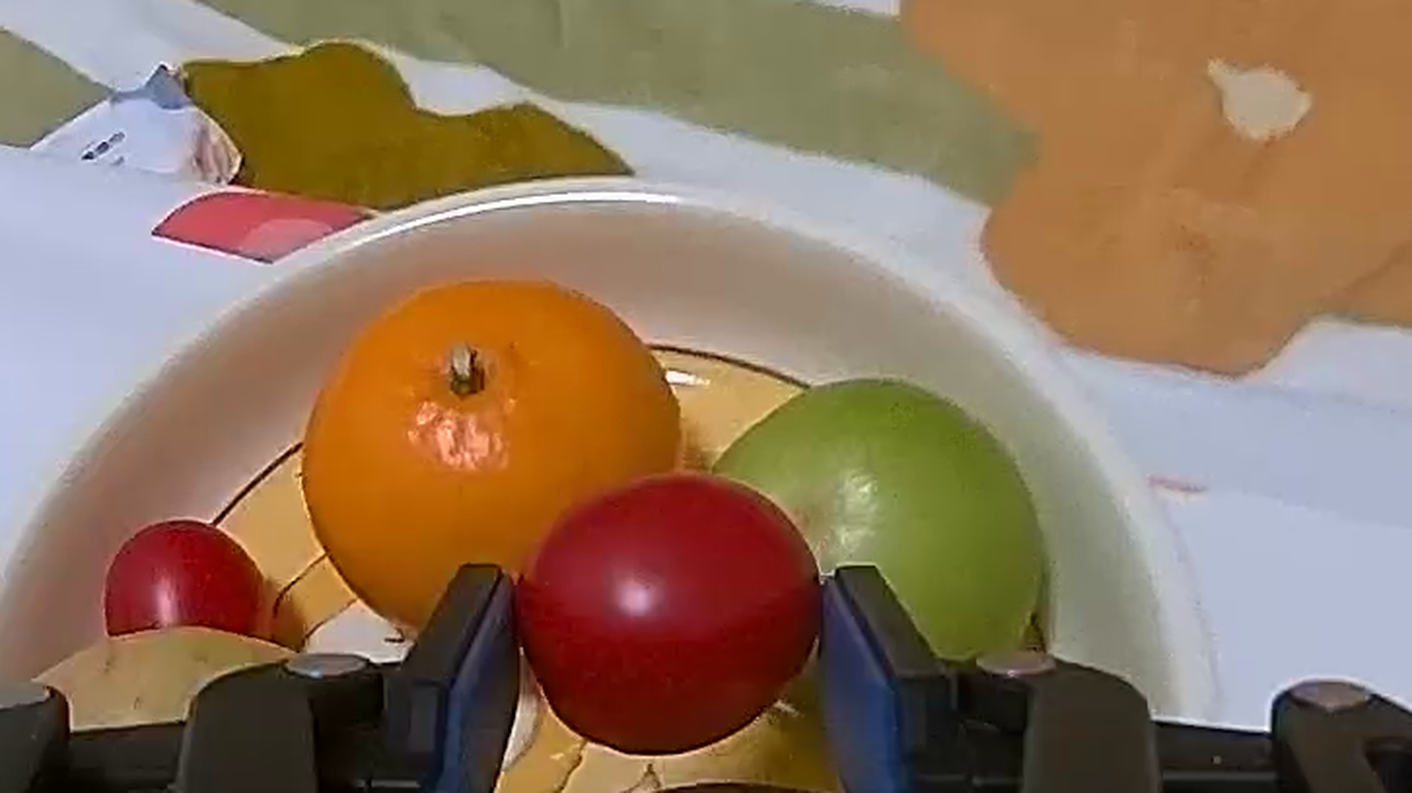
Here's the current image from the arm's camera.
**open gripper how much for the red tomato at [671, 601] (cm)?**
Probably around 3.0 cm.

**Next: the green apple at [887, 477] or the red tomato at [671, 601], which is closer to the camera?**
The red tomato, it seems.

